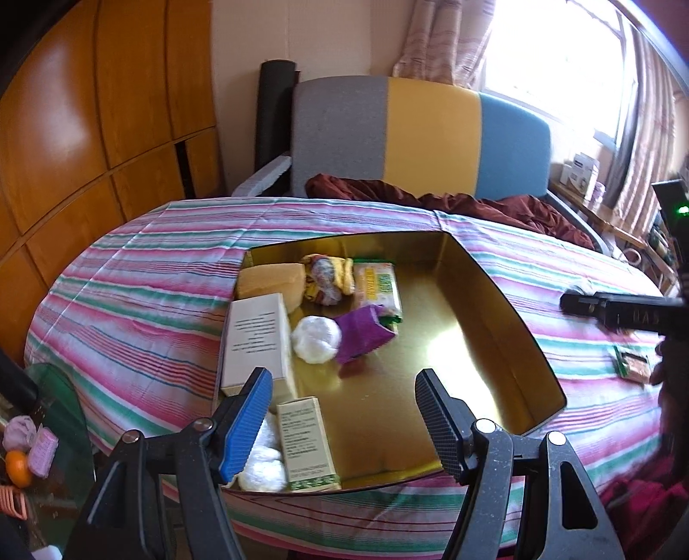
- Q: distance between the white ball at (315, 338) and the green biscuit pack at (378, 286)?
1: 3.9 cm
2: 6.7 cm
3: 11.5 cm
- 3: 11.5 cm
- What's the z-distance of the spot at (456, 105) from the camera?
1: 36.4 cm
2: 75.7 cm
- 2: 75.7 cm
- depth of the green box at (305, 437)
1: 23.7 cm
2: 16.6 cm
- 2: 16.6 cm
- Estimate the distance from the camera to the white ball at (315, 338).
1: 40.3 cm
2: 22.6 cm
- 2: 22.6 cm
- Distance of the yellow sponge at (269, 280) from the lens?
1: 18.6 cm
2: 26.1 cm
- 2: 26.1 cm
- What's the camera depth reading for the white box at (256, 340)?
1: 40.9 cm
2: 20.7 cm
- 2: 20.7 cm
